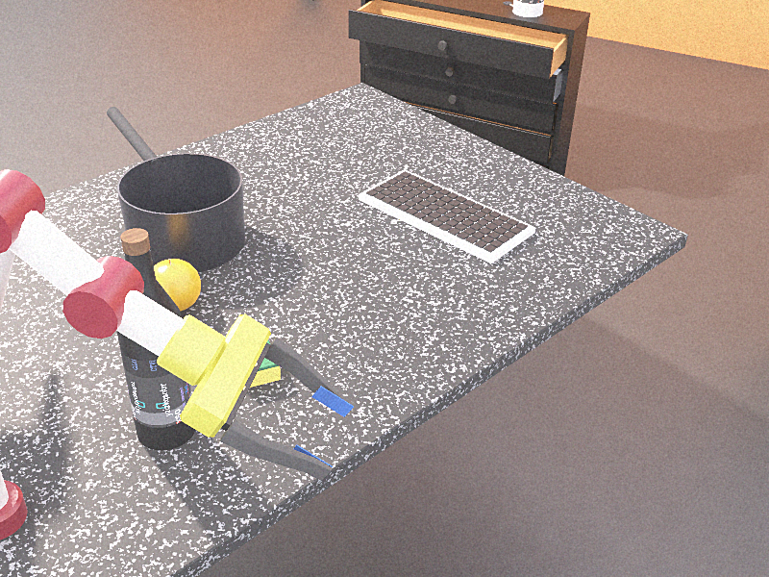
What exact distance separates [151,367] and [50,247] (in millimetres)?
318

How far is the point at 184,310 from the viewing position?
139.2 centimetres

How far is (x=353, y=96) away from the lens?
2.03 metres

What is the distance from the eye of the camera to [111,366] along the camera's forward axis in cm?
128.3

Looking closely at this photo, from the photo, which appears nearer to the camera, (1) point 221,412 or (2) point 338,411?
(1) point 221,412

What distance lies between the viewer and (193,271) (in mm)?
1367

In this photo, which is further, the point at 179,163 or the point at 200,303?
the point at 179,163

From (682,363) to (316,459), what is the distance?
1.66m

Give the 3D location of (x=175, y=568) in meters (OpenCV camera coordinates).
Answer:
(-0.233, 0.313, 1.013)

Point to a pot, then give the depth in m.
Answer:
(183, 192), 1.596 m

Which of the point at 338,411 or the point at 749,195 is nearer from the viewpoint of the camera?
the point at 338,411

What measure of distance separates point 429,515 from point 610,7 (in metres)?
2.85

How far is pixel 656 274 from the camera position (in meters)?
2.58

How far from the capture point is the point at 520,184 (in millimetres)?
1731

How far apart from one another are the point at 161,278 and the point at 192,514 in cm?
40.0

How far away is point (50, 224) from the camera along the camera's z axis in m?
0.80

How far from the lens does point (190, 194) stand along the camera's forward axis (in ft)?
5.25

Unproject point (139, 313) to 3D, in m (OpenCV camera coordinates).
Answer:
(-0.218, 0.023, 0.810)
